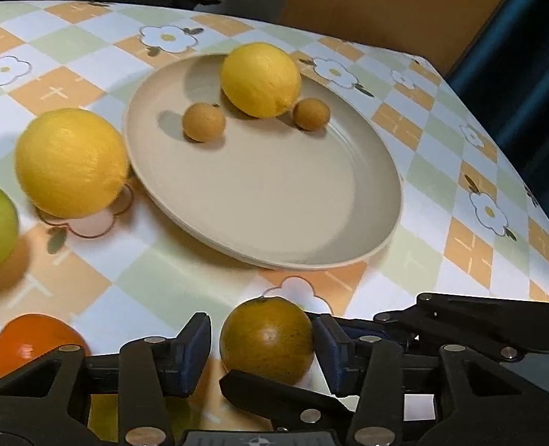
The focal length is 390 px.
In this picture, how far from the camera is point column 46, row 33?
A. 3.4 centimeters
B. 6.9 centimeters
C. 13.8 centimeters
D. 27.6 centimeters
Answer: D
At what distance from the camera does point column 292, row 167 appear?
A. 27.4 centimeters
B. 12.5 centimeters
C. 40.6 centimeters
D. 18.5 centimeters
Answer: A
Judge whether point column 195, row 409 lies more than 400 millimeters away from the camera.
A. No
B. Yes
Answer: A
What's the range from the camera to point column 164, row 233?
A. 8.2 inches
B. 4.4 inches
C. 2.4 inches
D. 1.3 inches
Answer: A
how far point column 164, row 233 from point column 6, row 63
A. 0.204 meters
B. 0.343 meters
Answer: A
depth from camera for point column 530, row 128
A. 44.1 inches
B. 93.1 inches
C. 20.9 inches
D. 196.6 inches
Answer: C
